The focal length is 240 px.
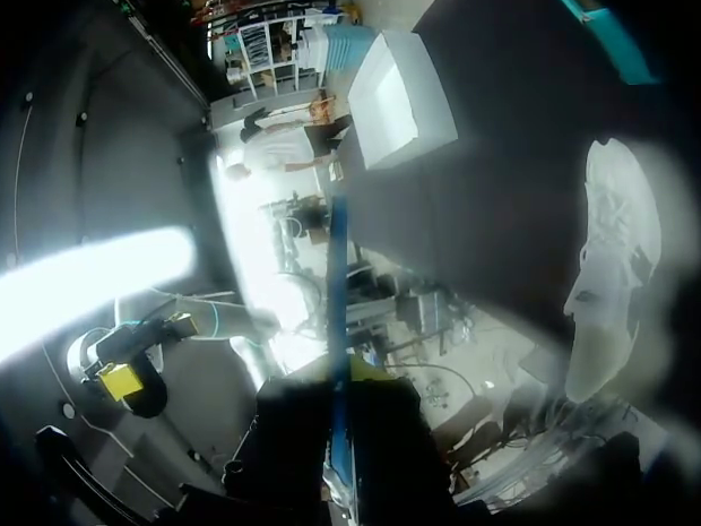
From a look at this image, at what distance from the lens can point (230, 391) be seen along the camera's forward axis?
363.0 centimetres

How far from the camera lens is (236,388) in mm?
3899

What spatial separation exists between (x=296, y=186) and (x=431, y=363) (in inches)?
149.75

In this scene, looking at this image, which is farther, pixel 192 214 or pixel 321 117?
pixel 321 117

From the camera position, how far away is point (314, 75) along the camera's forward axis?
397.0cm

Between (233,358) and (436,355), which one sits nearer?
(436,355)

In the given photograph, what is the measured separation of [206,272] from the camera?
4.057m

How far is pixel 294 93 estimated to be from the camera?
4.019 metres

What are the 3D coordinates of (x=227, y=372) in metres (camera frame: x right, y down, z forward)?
(-2.335, 2.093, 3.785)

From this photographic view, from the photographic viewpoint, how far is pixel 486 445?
122.5cm

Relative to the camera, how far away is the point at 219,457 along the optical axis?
245.9 centimetres

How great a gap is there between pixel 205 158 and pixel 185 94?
152.6cm

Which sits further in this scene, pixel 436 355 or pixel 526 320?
pixel 436 355

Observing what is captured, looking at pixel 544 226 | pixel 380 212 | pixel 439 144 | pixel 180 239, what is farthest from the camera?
pixel 180 239

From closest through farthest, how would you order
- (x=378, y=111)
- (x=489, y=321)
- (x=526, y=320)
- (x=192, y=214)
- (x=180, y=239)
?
(x=526, y=320) < (x=378, y=111) < (x=489, y=321) < (x=180, y=239) < (x=192, y=214)

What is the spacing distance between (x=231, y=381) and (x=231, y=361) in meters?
0.428

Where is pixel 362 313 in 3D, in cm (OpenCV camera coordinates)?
(11.4, 48.7, 225.7)

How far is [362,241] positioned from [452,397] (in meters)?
2.127

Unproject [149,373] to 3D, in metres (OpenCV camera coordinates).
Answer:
(-0.237, 0.131, 0.185)

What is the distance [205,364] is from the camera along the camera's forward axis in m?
3.170

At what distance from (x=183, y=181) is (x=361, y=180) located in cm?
396.5

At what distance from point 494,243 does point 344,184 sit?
4.361 feet

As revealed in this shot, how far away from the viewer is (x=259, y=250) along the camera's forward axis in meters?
4.382
